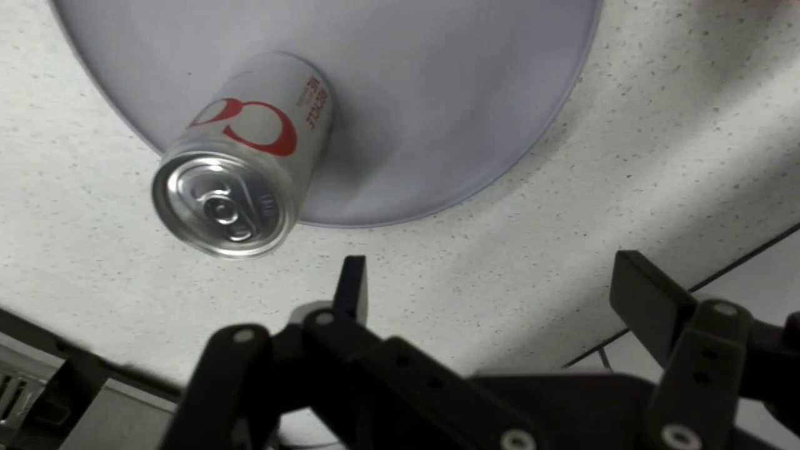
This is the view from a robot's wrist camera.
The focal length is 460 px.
How broad is the can? Measure in mm. A rough figure will do.
51 millimetres

Quick one: the can or the round grey plate, which is farther out from the camera?
The round grey plate

Could you tell me how far apart the can located at (232, 179) and the round grey plate located at (451, 70) really are? Measure in mm. A rough figure will do.
136 millimetres

